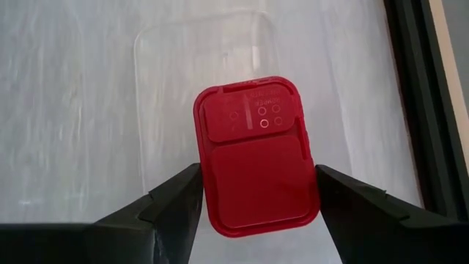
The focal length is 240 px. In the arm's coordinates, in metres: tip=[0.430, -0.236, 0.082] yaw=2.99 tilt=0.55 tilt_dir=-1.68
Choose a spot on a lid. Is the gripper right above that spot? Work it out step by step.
Lid: at (259, 176)
Where the gripper would land: (260, 173)
Offset right in the picture ≈ -0.002 m
Offset up in the picture ≈ -0.001 m
Picture right, in the arm's axes = (cos(yaw), sin(yaw)) = (cos(2.99), sin(2.99)) = (-0.989, 0.151)
Picture up, in the arm's axes = (-sin(yaw), cos(yaw)) = (-0.151, -0.989)
Move = offset right × picture right + offset up × picture up = -0.002 × (-0.989, 0.151) + (-0.001) × (-0.151, -0.989) = (0.002, 0.001) m
Target = tip + move = (0.430, -0.236) + (0.002, 0.001) = (0.432, -0.235) m
Distance to move = √(0.002² + 0.001²) = 0.002 m
Lined up (within 0.02 m)? 0.002 < 0.02, so yes
